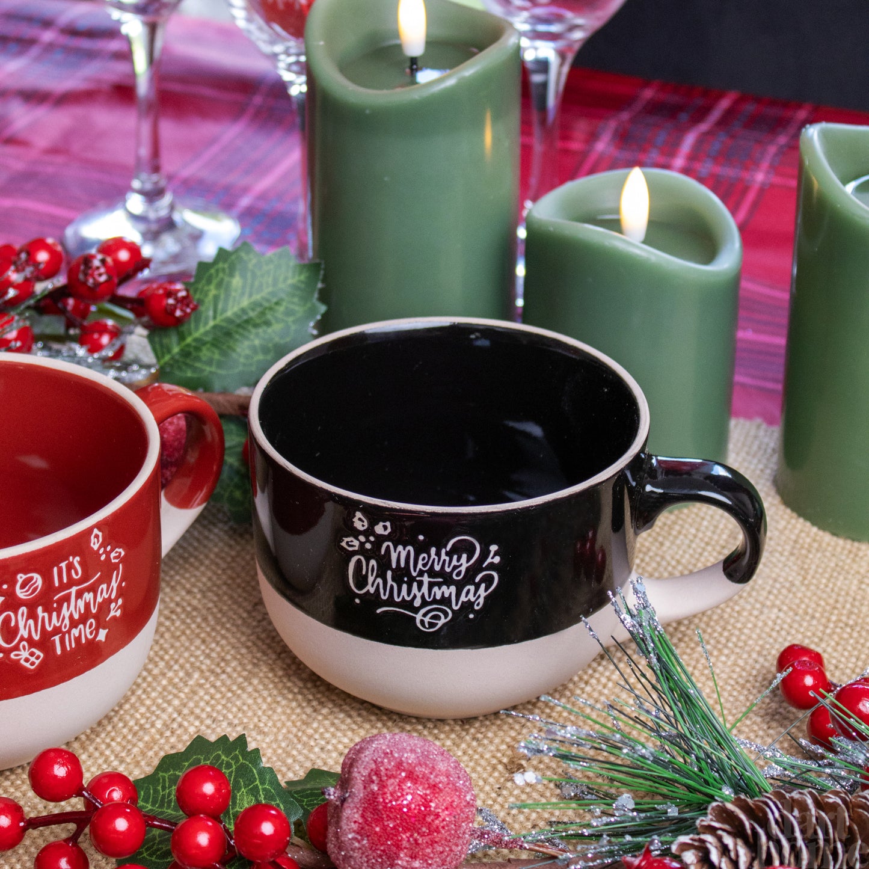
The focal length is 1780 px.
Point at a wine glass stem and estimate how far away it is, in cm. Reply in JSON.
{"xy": [147, 127], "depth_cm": 76.0}
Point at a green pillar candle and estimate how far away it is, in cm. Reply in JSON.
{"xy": [646, 297], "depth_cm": 55.6}
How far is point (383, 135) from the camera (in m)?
0.560
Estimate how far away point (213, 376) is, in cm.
58.3
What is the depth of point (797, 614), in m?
0.544
